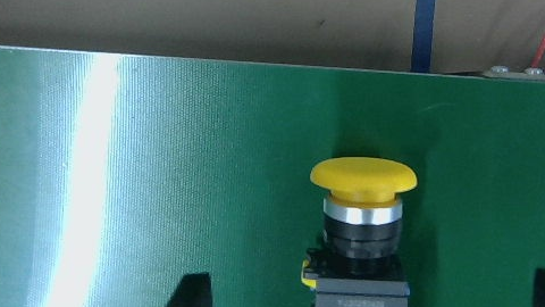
Would a 0.064 metres advance of the TCP along its approach vector fall short of the yellow button at pixel (x=359, y=181)?
no

The yellow button at pixel (x=359, y=181) relative to the end effector axis, up/down, as seen from the wrist camera? Roughly is fine.
up 0.02 metres

